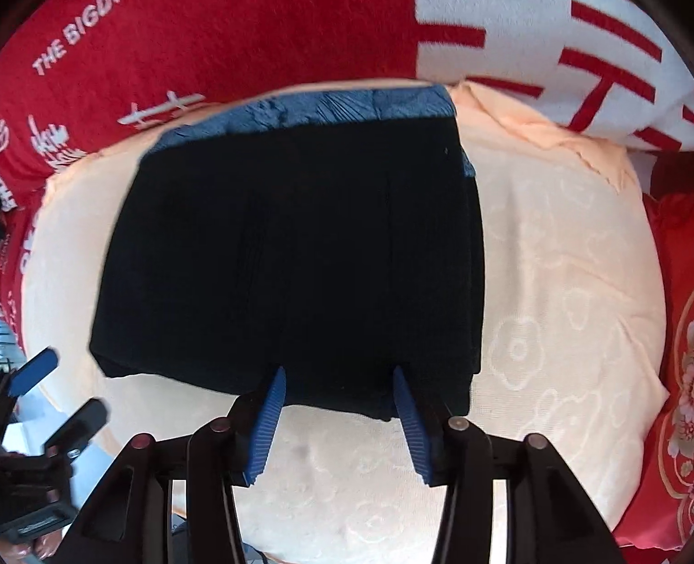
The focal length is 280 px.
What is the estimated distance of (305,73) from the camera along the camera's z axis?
0.189 metres

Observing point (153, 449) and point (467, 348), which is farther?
point (467, 348)

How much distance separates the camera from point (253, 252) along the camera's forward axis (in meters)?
0.136

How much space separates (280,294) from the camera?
130 millimetres

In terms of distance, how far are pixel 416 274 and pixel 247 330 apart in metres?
0.083

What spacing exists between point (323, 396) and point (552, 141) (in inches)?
10.16

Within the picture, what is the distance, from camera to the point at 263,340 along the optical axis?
126 millimetres

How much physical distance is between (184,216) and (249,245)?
5.2cm

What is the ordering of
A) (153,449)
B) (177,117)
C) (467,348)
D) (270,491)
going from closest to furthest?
(153,449), (467,348), (270,491), (177,117)

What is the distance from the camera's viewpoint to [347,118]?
13.6 centimetres

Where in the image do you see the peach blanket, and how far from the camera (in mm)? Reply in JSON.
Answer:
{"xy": [551, 308], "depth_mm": 153}

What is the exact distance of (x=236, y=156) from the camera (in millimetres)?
148

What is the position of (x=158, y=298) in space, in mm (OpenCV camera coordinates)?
(-110, 8, 139)

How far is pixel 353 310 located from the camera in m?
0.122

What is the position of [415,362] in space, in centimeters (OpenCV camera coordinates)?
(2.9, 3.4, 11.4)

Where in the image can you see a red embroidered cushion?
(692,377)

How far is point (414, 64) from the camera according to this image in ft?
0.539

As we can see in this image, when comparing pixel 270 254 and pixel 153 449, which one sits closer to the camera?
pixel 153 449
